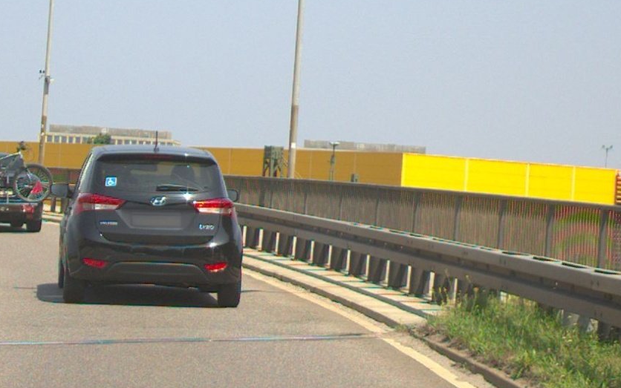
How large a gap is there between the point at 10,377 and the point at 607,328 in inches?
173

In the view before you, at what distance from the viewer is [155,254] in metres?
24.2

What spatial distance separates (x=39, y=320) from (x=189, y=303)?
314 centimetres

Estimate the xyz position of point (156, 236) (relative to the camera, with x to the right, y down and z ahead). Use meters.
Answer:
(-1.47, 0.40, 24.21)

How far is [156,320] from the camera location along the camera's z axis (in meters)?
23.3

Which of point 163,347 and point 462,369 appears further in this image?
point 163,347

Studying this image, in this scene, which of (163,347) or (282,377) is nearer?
(282,377)

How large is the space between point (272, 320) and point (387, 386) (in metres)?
6.73

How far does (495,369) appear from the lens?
18.1 metres

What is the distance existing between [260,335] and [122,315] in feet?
7.76

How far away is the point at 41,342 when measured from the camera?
797 inches

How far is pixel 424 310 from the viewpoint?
24557mm

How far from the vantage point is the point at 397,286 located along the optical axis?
95.1 ft

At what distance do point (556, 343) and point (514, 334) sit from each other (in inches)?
34.6

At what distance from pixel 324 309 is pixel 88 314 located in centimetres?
288

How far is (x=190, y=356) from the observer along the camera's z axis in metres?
19.2

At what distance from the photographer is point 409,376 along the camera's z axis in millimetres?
18219

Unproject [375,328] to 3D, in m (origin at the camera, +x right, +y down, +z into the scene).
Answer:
(0.58, 1.20, 22.95)

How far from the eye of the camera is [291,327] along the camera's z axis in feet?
74.8

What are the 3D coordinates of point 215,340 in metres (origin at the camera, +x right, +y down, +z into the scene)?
(-0.79, 1.21, 21.10)
